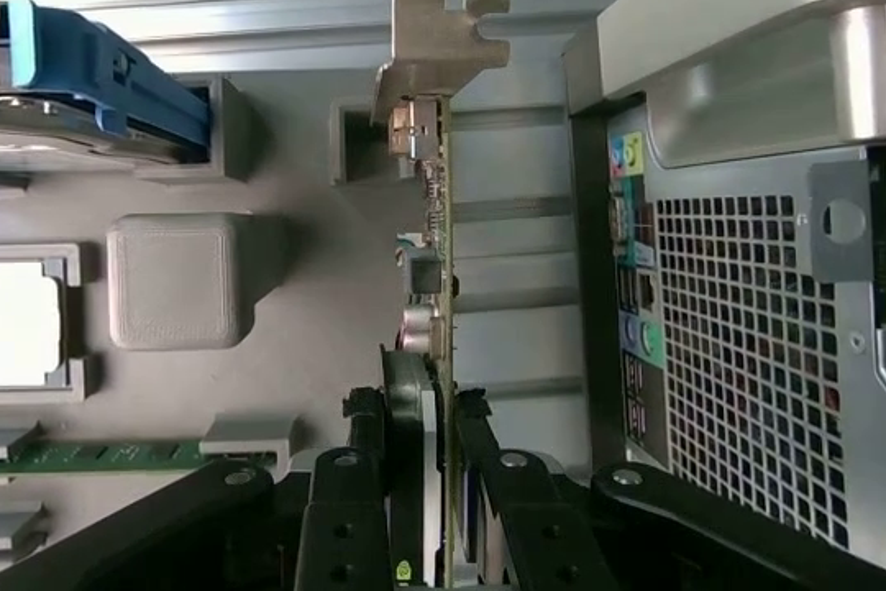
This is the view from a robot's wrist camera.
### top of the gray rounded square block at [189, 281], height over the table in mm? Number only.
144

